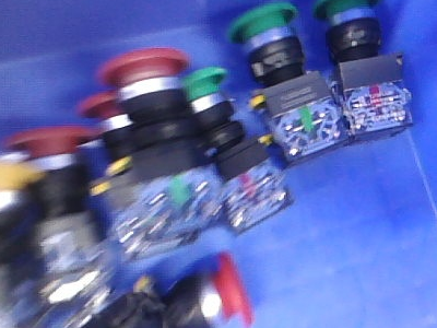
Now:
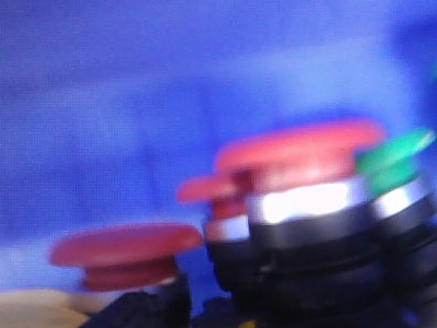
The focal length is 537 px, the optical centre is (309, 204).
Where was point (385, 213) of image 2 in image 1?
[198, 109]
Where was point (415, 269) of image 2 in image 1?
[220, 139]
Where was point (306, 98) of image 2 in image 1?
hidden
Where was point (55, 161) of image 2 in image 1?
out of view
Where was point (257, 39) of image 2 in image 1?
[122, 25]
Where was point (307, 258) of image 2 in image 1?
[149, 116]
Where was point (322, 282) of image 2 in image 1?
[158, 128]
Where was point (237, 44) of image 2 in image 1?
[110, 28]
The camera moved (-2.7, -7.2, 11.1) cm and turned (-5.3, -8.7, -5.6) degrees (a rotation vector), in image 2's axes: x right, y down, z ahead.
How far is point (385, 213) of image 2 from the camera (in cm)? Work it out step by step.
In image 1: (198, 109)
Lens distortion: small
Without the rotation = (198, 109) rotated by (5.3, 8.7, 5.6) degrees = (292, 52)
Parallax in y = 52 - 213 = -161 px
Pixels from centre = 52 - 204 = -152 px
Depth = (focal length · move down - pixels from centre · move ahead) / parallax = (537 · (-7.2) - (-152) · 11.1) / (-161) = (-3866.4 - (-1687.2)) / (-161) = -2179.2 / (-161) = 13.5 cm
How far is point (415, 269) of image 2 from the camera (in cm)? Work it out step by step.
In image 1: (220, 139)
Lens distortion: small
Without the rotation = (220, 139) rotated by (5.3, 8.7, 5.6) degrees = (311, 85)
Parallax in y = 85 - 269 = -184 px
Pixels from centre = 85 - 204 = -119 px
Depth = (focal length · move down - pixels from centre · move ahead) / parallax = (537 · (-7.2) - (-119) · 11.1) / (-184) = (-3866.4 - (-1320.9)) / (-184) = -2545.5 / (-184) = 13.8 cm
